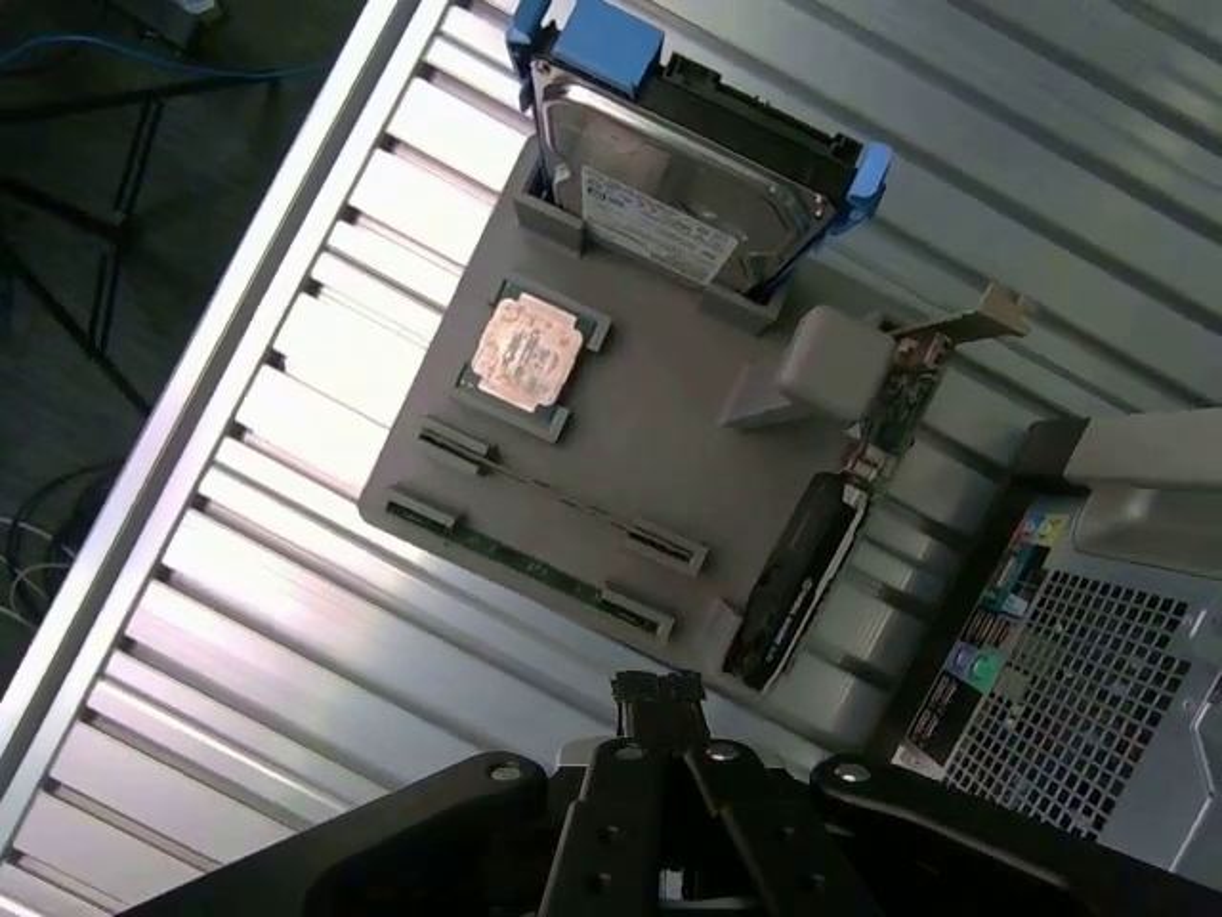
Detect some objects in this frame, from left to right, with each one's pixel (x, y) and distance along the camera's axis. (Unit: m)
- CPU processor: [527, 350]; 0.347 m
- hard drive: [680, 170]; 0.234 m

